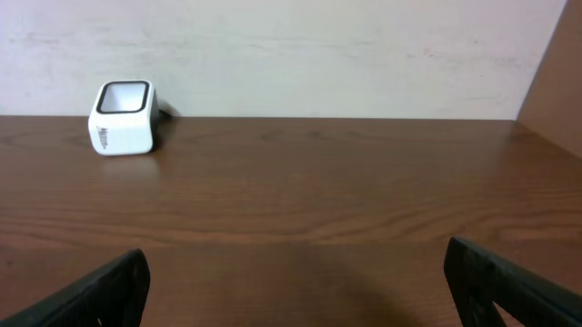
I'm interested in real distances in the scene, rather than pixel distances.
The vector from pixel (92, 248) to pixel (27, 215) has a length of 11.1 centimeters.
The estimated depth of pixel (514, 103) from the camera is 62.3 centimeters.
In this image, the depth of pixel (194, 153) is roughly 48.1 centimeters.
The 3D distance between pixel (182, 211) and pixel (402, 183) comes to 30.4 centimeters.
